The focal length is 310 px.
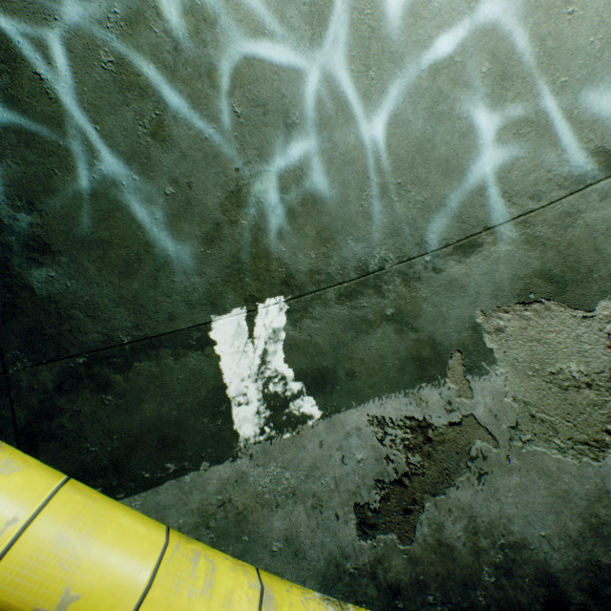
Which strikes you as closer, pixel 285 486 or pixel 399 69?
pixel 399 69

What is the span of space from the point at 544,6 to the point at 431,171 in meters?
0.94

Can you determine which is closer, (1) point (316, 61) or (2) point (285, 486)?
(1) point (316, 61)

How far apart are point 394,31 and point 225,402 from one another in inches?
102

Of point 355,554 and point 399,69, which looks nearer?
point 399,69

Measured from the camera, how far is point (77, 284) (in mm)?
2043

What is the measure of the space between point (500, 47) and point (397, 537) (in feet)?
10.3

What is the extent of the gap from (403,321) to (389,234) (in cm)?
66

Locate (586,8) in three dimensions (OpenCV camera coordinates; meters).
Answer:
(1.51, -1.60, 1.64)

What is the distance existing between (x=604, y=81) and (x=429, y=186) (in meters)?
1.04

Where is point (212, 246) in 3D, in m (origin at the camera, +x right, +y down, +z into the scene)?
(-0.68, -0.43, 2.22)

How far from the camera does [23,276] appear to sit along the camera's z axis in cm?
194

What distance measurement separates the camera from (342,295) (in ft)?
7.72

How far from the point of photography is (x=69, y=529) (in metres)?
1.10

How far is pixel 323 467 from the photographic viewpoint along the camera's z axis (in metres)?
2.18

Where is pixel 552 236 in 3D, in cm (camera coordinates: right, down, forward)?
(166, -46, 205)

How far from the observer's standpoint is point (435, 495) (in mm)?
2109

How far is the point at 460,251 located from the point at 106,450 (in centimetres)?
280

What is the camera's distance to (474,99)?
1943 millimetres

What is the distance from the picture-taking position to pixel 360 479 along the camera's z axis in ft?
7.06

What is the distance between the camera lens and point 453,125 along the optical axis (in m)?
2.02
